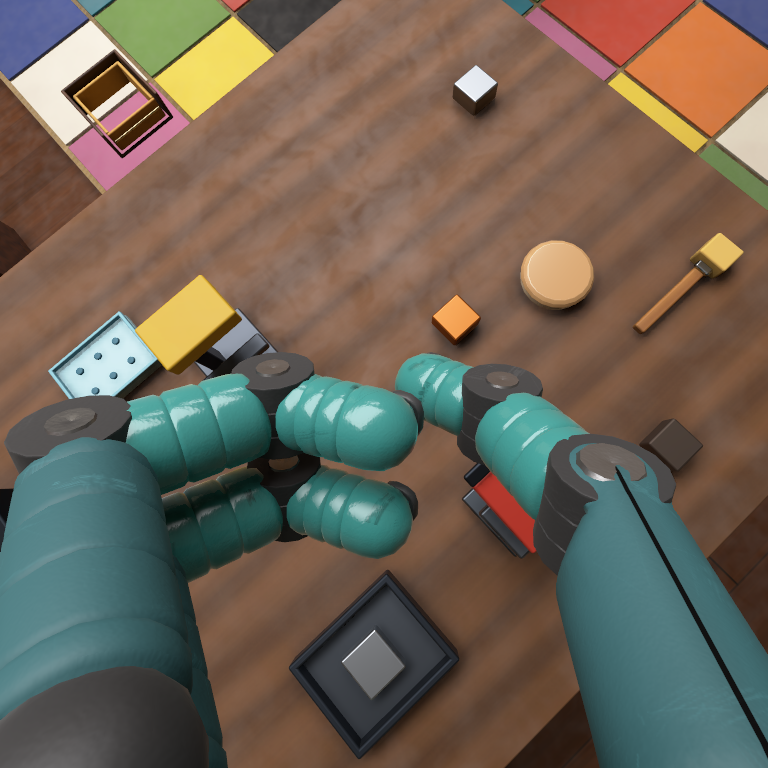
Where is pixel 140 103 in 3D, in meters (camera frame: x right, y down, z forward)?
(-0.741, -0.854, 1.419)

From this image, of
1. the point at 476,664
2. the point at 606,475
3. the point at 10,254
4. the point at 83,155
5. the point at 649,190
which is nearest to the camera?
the point at 606,475

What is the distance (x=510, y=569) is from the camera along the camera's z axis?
14.43 inches

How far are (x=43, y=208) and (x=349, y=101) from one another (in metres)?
1.394

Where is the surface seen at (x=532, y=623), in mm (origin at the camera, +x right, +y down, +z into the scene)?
(114, 184, 358)

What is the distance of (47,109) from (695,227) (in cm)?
180.9

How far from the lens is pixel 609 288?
0.404 meters

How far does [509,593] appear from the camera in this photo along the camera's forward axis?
0.363 m

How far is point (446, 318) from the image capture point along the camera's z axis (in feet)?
1.278

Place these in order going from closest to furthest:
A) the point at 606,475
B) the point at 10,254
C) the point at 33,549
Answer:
the point at 33,549 → the point at 606,475 → the point at 10,254

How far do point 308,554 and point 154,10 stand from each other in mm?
1850

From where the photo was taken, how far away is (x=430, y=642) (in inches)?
13.89

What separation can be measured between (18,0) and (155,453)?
7.367 feet

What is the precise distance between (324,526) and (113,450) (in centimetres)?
4.2

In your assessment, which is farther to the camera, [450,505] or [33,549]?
[450,505]

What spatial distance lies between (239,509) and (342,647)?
31.7 cm

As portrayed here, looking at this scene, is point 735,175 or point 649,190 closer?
point 649,190

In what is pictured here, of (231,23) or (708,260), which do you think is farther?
(231,23)

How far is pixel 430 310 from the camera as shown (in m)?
0.410

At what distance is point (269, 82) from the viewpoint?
0.466 m

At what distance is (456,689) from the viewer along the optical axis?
35.3cm

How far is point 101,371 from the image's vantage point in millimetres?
409

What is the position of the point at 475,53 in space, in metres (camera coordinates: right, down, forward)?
(0.090, -0.324, 0.457)
